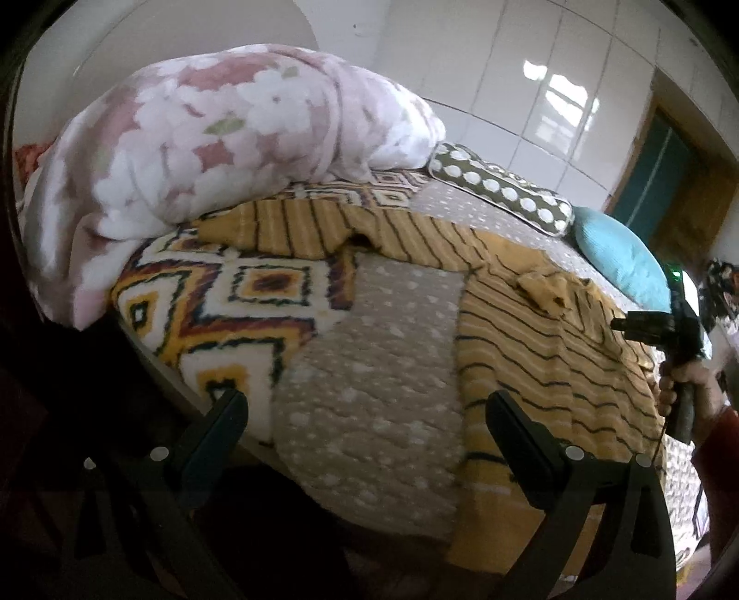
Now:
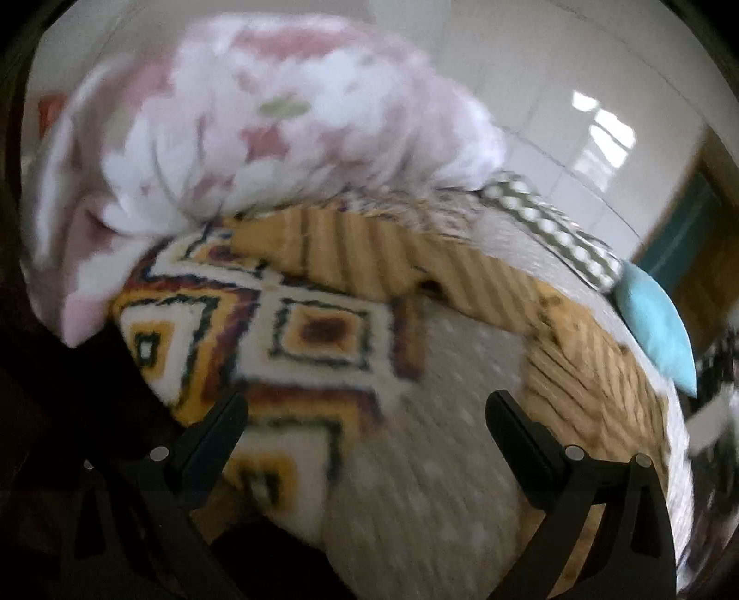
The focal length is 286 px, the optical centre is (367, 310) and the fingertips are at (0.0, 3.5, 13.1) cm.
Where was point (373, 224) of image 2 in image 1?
[315, 204]
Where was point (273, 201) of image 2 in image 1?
[229, 200]
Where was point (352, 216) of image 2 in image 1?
[296, 201]
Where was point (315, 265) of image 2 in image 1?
[265, 241]
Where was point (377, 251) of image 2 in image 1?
[317, 223]
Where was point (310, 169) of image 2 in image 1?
[254, 170]
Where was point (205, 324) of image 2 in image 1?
[181, 287]
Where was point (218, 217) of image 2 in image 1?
[187, 221]
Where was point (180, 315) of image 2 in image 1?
[162, 285]
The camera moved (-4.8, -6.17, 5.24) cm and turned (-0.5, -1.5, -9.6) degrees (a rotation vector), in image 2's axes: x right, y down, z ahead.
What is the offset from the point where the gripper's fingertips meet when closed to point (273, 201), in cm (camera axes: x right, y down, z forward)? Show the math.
Match in image 1: (229, 200)
Lens distortion: too large to triangulate
Depth by eye: about 29.1 cm
Right of the camera: about -10.5 cm
Down from the camera: about -12.3 cm
From the fingertips = (right, down, depth) - fingertips = (-10.5, -12.3, 29.1) - (0.0, 3.5, 13.1) = (-10.5, -15.8, 16.0) cm
Between the fingers? no
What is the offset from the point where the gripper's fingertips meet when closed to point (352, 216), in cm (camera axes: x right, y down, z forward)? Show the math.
Match in image 1: (296, 201)
Lens distortion: too large to triangulate
Depth by eye: about 33.6 cm
Right of the camera: about -1.8 cm
Down from the camera: about -11.5 cm
From the fingertips = (right, down, depth) - fingertips = (-1.8, -11.5, 33.6) - (0.0, 3.5, 13.1) = (-1.8, -15.0, 20.5) cm
Between the fingers? no
